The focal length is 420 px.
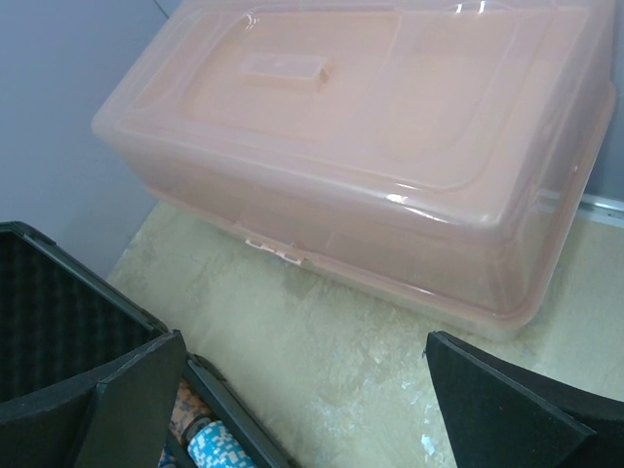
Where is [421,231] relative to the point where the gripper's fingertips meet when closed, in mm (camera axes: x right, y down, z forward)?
(65, -39, 96)

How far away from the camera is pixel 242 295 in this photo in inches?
19.97

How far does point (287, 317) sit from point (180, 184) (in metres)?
0.183

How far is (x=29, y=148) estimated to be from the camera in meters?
0.499

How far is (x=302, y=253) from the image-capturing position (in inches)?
14.21

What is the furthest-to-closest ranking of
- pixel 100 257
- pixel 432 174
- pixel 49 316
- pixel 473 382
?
pixel 100 257
pixel 49 316
pixel 432 174
pixel 473 382

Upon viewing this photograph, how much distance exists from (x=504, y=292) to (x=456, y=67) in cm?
14.0

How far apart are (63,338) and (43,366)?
0.034 metres

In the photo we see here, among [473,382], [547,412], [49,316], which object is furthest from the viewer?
[49,316]

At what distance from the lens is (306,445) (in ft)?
1.301

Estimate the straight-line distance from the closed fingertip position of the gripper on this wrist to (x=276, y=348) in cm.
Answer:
32.6

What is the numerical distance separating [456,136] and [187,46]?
0.284m

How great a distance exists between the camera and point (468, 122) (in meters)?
0.236

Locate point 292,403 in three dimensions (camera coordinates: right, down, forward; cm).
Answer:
(-2.0, 17.0, 42.1)

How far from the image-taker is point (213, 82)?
1.174ft

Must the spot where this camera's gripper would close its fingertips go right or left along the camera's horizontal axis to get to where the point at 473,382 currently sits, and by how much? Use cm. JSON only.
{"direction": "right", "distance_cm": 4.3}

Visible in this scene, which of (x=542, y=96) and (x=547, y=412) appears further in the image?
(x=542, y=96)

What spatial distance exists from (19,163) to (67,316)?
0.653ft

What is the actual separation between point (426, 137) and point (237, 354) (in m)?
0.334

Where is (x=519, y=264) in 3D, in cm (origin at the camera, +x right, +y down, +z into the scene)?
(11.7, 1.7, 23.8)

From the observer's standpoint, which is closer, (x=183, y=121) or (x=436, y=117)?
(x=436, y=117)

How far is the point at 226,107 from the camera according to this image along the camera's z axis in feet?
1.097

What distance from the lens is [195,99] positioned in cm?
35.6

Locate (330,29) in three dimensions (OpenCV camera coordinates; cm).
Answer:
(1.4, -15.7, 32.6)

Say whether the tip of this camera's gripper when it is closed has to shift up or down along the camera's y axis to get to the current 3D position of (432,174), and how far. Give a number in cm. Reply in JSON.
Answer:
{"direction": "up", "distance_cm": 7.0}

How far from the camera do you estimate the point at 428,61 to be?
269mm

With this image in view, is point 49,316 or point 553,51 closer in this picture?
point 553,51
